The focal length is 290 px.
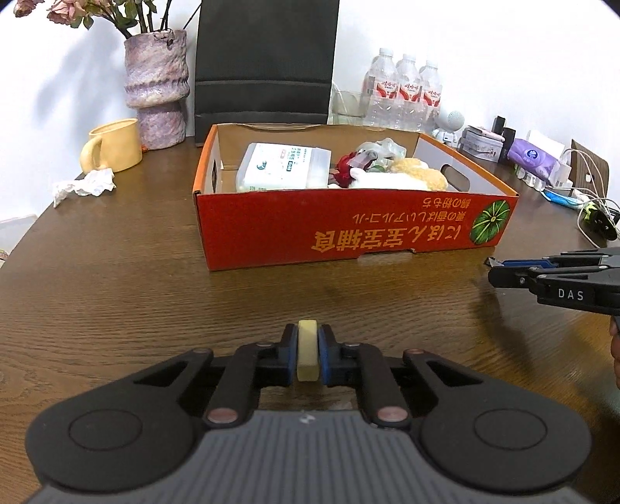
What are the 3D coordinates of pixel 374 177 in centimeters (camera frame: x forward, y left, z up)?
(29.5, -7.1, 8.7)

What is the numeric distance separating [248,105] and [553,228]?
609 mm

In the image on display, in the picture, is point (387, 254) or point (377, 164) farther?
point (377, 164)

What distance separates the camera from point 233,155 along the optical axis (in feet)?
1.261

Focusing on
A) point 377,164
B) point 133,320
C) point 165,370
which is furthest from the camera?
point 377,164

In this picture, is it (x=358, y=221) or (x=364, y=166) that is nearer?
(x=358, y=221)

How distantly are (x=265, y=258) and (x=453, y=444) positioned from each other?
0.202 m

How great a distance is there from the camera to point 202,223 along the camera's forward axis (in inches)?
7.77

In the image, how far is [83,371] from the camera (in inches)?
5.52

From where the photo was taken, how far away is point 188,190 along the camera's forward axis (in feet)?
1.137

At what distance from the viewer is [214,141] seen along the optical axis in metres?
0.316

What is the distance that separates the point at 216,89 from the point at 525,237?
563 mm

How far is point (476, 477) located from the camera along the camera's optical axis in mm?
35

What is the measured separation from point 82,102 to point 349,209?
2.272ft

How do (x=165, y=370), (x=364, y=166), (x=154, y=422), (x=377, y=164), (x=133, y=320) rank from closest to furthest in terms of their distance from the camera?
(x=154, y=422)
(x=165, y=370)
(x=133, y=320)
(x=364, y=166)
(x=377, y=164)

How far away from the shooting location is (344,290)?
0.740ft

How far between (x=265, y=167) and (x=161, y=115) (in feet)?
1.192

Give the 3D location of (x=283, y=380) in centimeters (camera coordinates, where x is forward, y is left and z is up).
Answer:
(9.3, 0.8, -4.1)

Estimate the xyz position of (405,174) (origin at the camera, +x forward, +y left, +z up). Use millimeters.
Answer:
(297, -107, 94)

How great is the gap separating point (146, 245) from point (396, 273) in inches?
9.29

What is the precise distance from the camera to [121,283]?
208mm

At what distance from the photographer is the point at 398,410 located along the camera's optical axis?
6.0 centimetres
